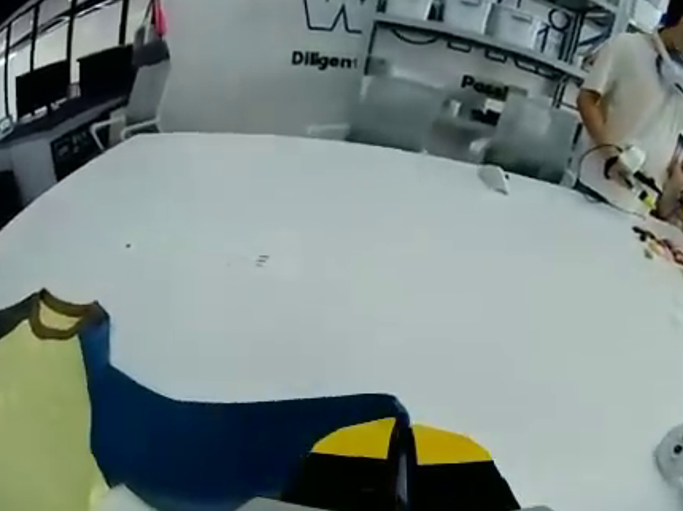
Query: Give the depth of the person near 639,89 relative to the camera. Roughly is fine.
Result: about 637 mm
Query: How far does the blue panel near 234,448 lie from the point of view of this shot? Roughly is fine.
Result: about 207 mm
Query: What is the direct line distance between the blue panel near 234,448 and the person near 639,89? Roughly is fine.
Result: about 1272 mm
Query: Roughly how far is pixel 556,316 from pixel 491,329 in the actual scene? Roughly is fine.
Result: about 115 mm
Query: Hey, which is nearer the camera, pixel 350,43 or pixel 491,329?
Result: pixel 491,329
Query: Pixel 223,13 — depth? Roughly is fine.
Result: about 1961 mm
